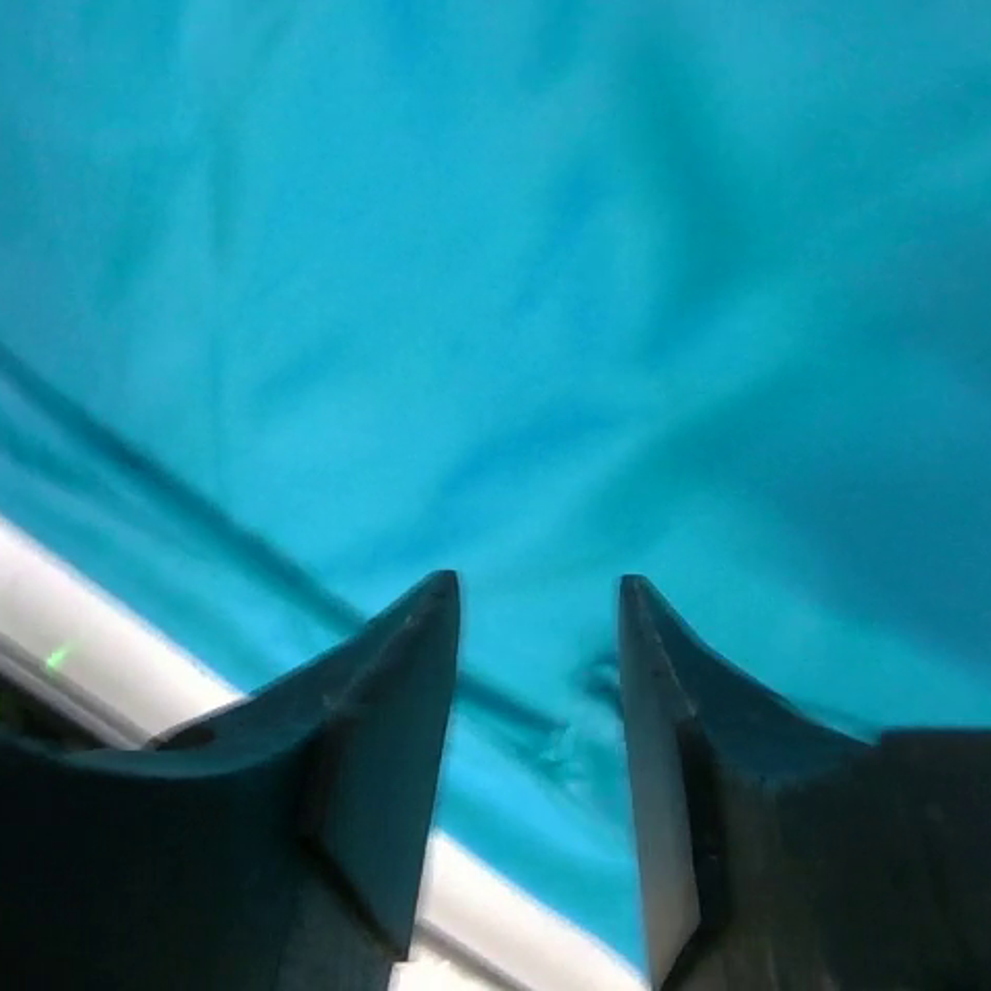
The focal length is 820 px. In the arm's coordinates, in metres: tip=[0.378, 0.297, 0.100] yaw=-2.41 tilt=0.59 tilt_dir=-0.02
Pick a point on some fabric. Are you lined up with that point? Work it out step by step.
Fabric: pixel (795, 307)
Where the gripper would land: (680, 435)
Gap right in the image ~ 0.026 m
Gap up in the image ~ 0.037 m
Image right, in the arm's axes = (cos(yaw), sin(yaw)) = (cos(-2.41), sin(-2.41)) = (-0.744, -0.668)
Image up, in the arm's axes = (-sin(yaw), cos(yaw)) = (0.668, -0.744)
Move = gap right * image right + gap up * image up = 0.026 * (-0.744, -0.668) + 0.037 * (0.668, -0.744) = (0.005, -0.045) m
New position = tip + move = (0.378, 0.297) + (0.005, -0.045) = (0.383, 0.252) m
Length of the move = sqrt(0.005**2 + (-0.045)**2) = 0.045 m
Lined up (within 0.02 m)? 0.045 >= 0.02, so no
